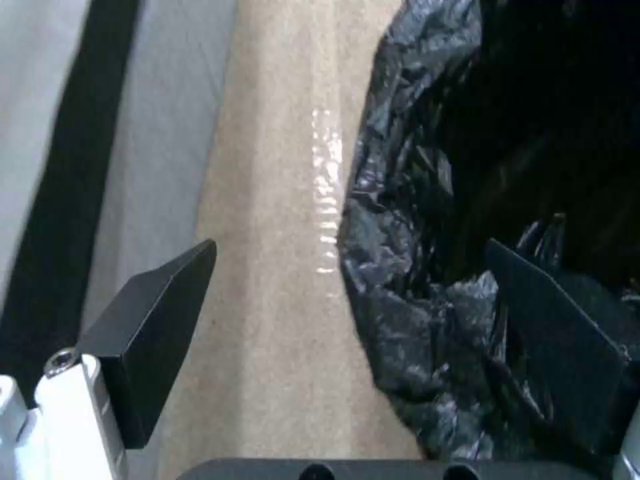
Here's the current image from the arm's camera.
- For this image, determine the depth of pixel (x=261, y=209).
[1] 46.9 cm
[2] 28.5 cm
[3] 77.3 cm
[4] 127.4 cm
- 1
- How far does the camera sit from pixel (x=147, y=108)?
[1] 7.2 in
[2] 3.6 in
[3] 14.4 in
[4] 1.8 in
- 3
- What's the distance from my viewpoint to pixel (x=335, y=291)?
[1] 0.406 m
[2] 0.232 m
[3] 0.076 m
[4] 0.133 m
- 1
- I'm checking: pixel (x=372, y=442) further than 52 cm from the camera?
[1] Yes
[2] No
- 2
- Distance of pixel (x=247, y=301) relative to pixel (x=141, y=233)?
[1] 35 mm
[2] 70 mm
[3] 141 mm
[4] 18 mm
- 3
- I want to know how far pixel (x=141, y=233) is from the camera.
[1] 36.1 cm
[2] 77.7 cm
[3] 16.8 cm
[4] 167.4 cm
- 1
